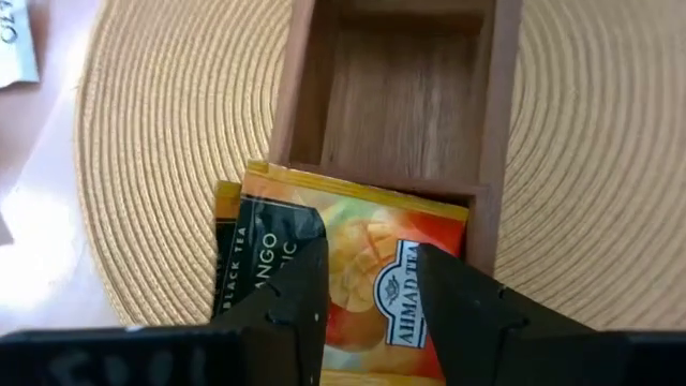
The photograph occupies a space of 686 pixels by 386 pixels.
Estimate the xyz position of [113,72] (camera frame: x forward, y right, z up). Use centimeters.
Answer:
(20.1, -13.6, 7.3)

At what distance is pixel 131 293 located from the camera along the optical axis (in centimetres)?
18.5

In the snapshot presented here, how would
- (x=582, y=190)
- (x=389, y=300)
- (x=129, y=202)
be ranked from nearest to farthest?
(x=389, y=300) → (x=582, y=190) → (x=129, y=202)

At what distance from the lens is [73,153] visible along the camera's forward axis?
201 millimetres

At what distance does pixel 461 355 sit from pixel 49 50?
27.9cm

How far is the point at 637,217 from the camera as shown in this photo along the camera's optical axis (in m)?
0.147

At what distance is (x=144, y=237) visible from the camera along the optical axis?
187mm

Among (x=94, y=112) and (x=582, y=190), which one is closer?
(x=582, y=190)

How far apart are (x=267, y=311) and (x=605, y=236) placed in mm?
152

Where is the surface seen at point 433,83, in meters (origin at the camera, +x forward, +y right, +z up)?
(0.165, 0.042, 0.054)

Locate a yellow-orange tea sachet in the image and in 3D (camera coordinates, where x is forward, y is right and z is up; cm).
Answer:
(354, 252), at (10.7, 0.2, -1.7)

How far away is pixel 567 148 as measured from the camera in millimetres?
154

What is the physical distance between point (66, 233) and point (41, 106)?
8.1 centimetres

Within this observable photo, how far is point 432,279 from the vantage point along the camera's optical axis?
9.1 cm

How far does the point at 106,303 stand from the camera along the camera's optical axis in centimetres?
18.9

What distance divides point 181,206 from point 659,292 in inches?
8.84

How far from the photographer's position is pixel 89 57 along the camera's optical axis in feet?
0.675

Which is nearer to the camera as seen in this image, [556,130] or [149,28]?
[556,130]
